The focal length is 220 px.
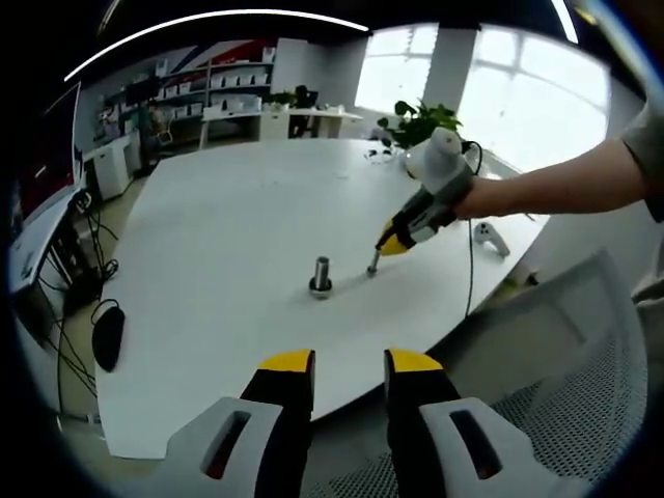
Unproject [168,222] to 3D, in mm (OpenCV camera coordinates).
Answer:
(-433, -74, 405)

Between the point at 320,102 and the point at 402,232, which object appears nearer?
the point at 402,232

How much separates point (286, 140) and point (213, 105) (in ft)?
14.240

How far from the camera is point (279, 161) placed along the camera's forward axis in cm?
78.5

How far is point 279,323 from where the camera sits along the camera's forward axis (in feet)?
0.946

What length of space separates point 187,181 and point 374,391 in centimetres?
79.3

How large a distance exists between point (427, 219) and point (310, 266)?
0.213 m

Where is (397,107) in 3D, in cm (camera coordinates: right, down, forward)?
(23.9, -67.0, 83.4)

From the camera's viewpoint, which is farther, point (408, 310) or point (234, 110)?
point (234, 110)

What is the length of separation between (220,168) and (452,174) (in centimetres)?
77.9

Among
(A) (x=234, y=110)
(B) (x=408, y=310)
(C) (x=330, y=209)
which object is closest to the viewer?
(B) (x=408, y=310)

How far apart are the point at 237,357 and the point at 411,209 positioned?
1.066 ft

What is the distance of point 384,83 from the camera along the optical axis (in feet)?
9.958

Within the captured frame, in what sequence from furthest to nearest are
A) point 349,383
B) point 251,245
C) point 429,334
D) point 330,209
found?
point 330,209
point 251,245
point 429,334
point 349,383

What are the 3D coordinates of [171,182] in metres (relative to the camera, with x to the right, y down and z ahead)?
(-0.615, -0.250, 0.566)

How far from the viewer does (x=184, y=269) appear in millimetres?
320

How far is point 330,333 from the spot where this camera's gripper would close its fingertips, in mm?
178

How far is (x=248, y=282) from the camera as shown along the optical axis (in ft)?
1.085

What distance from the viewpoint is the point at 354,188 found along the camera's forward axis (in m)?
0.671

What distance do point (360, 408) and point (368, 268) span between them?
0.236 m

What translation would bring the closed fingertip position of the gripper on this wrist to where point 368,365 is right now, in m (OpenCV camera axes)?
(0.032, 0.097, 0.137)

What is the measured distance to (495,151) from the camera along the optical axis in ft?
6.565

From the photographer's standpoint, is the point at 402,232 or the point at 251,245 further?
the point at 251,245

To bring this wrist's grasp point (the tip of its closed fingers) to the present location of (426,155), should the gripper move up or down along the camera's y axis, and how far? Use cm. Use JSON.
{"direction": "up", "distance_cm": 16.3}

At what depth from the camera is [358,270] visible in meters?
0.396

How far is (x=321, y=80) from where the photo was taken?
413.4cm

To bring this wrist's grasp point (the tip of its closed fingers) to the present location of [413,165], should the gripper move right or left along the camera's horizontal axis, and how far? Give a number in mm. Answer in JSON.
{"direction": "right", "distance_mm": 84}
